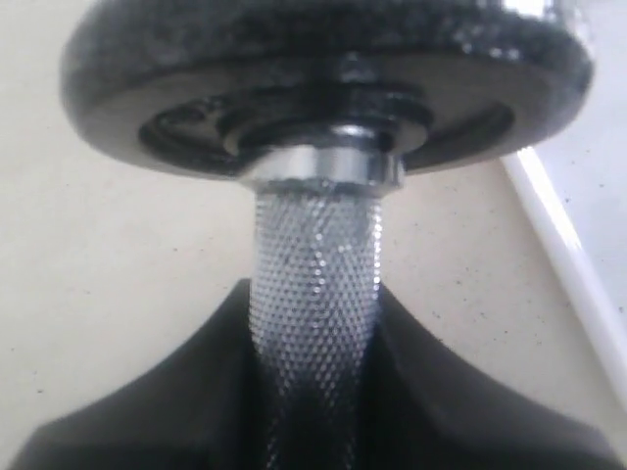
Query: In three-dimensional space, how far apart are the point at <599, 220> and the point at <78, 221>?
A. 0.196m
B. 0.278m
Result: A
Query: Judge whether the point at <599, 220> lies more than 0.3m away from the camera.
A. Yes
B. No
Result: B
Query: Any idea how far the point at <288, 403> is from the point at <102, 319>?
A. 0.204m
B. 0.070m
C. 0.100m
D. 0.143m
Result: C
Query: How far apart are the point at <577, 125> and the point at <624, 405> in real space, point to point?
A. 0.050m
B. 0.109m
Result: B
Query: Does the point at <624, 405> lie beyond 0.076m of the camera?
A. Yes
B. No
Result: A
